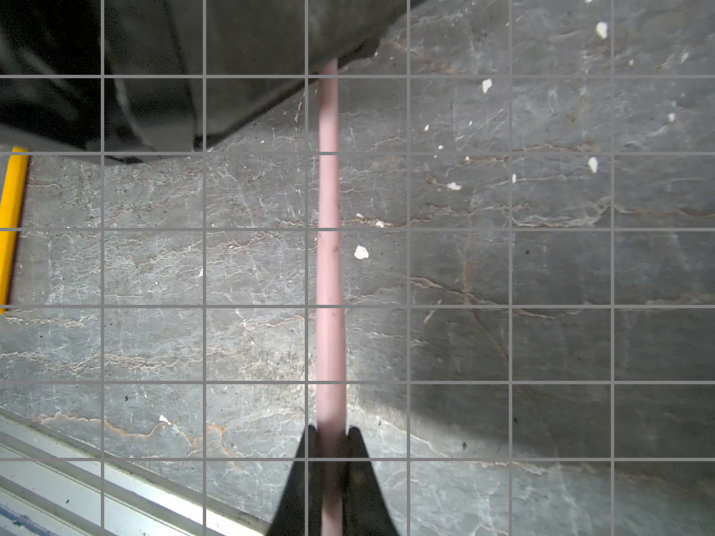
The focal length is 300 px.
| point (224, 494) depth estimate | 174 mm |
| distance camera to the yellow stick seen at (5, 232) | 199 mm |
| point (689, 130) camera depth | 138 mm |
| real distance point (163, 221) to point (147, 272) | 33 mm |
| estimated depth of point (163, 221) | 184 mm |
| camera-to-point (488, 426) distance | 150 mm |
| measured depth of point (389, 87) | 161 mm |
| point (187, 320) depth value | 180 mm |
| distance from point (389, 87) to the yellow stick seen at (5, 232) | 281 mm |
